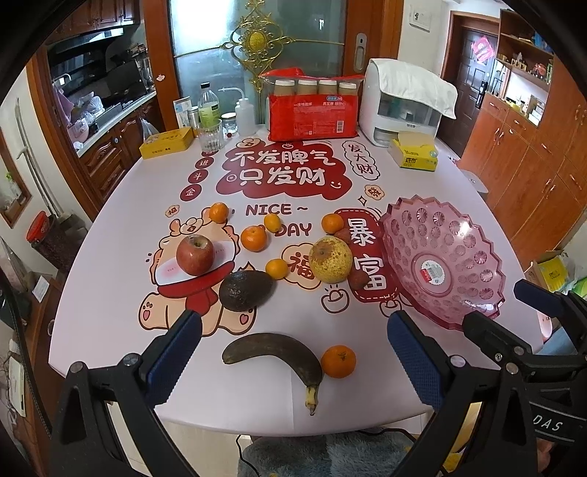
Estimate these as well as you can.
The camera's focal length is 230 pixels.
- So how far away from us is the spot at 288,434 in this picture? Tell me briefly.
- The camera depth at the spot at 288,434 is 21.7 centimetres.
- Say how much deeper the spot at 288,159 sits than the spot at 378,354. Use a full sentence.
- The offset in depth of the spot at 288,159 relative to the spot at 378,354 is 28.7 centimetres.
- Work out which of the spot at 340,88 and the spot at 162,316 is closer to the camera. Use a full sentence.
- Between the spot at 340,88 and the spot at 162,316, the lens is nearest to the spot at 162,316.
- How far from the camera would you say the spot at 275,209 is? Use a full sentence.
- Seen from the camera, the spot at 275,209 lies at a depth of 45.0 centimetres.
